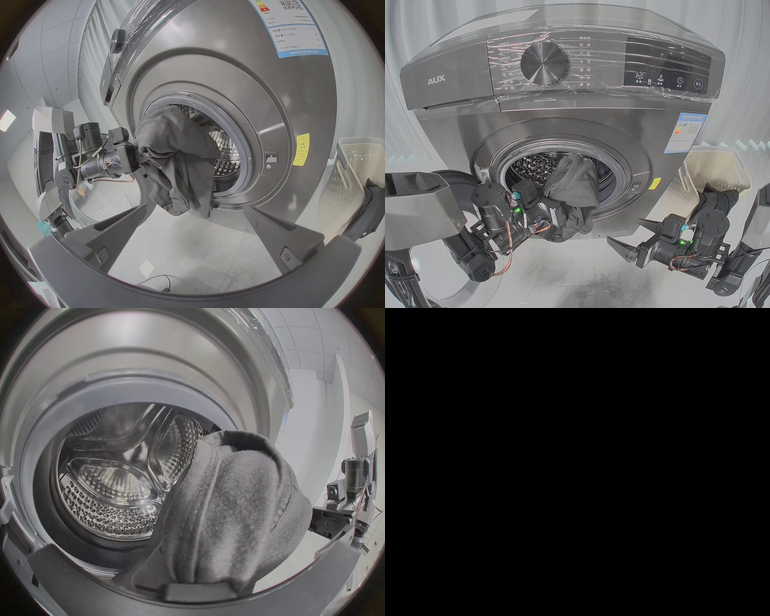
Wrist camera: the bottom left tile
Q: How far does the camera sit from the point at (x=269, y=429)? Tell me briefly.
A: The z-distance from the camera to the point at (x=269, y=429) is 164 millimeters.
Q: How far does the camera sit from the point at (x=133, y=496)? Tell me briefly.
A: The z-distance from the camera to the point at (x=133, y=496) is 384 millimeters.
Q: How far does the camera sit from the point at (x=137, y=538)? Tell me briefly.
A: The z-distance from the camera to the point at (x=137, y=538) is 202 millimeters.
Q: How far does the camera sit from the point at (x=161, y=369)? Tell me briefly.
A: The z-distance from the camera to the point at (x=161, y=369) is 57 millimeters.
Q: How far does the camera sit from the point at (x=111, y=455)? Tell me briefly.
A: The z-distance from the camera to the point at (x=111, y=455) is 295 millimeters.
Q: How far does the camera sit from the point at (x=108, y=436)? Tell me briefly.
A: The z-distance from the camera to the point at (x=108, y=436) is 265 millimeters.
